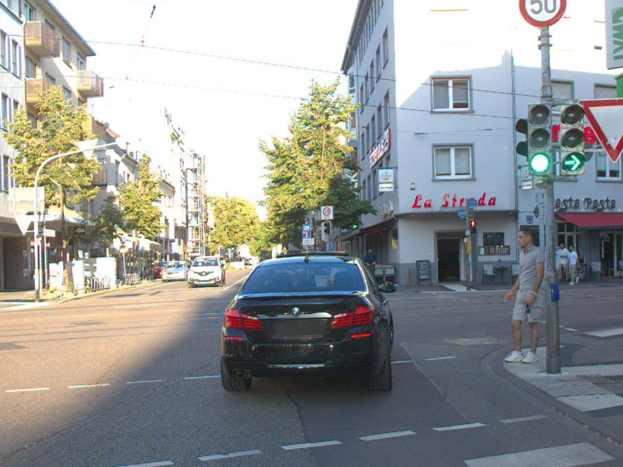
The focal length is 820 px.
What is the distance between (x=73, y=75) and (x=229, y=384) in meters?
52.0

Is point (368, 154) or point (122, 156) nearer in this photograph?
point (368, 154)

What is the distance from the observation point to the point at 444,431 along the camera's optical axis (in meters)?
6.83

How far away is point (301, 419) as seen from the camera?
7.56 metres

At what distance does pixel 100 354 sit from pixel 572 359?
6.84 meters

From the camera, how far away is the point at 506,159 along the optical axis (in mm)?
39266

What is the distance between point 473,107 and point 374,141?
1193 centimetres

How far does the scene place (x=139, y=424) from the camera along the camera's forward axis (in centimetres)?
739

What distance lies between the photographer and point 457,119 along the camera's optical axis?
1547 inches

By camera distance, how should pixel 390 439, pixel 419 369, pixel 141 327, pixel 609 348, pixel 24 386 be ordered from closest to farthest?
pixel 390 439
pixel 24 386
pixel 419 369
pixel 609 348
pixel 141 327

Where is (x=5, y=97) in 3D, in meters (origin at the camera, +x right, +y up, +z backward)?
(-15.92, 6.74, -42.74)

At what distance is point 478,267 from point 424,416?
106 feet

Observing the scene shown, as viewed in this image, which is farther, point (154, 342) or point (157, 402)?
point (154, 342)

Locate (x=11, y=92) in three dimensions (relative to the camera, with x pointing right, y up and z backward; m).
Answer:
(-15.86, 7.11, -43.50)

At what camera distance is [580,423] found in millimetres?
7116

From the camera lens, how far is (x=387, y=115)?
43711mm

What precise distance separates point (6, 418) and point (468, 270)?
3512cm

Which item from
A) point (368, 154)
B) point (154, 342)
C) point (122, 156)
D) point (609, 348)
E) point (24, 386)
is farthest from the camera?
point (122, 156)

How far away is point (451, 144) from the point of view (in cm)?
3927

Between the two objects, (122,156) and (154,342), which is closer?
(154,342)

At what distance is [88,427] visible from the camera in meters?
7.34

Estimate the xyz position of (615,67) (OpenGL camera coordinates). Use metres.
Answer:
(4.33, 2.25, -11.79)

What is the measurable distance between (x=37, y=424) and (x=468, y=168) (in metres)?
34.1
